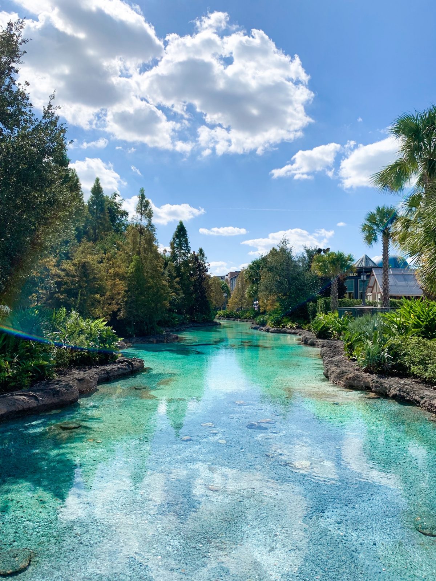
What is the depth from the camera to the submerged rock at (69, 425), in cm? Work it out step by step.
Opposite edges: (59, 426), (81, 426)
Physical size across the view ≈ 38.0 cm
Size in the image = 81 − 59 = 22 px
Focal length ≈ 360 px
Distance = focal length × physical size ÷ size in the image = 360 × 38.0 ÷ 22 = 621.8 cm
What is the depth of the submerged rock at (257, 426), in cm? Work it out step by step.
Opposite edges: (246, 425), (267, 427)
Physical size across the view ≈ 35.8 cm
Size in the image = √((267 − 246)² + (427 − 425)²) = 21 px
Distance = focal length × physical size ÷ size in the image = 360 × 35.8 ÷ 21 = 613.7 cm
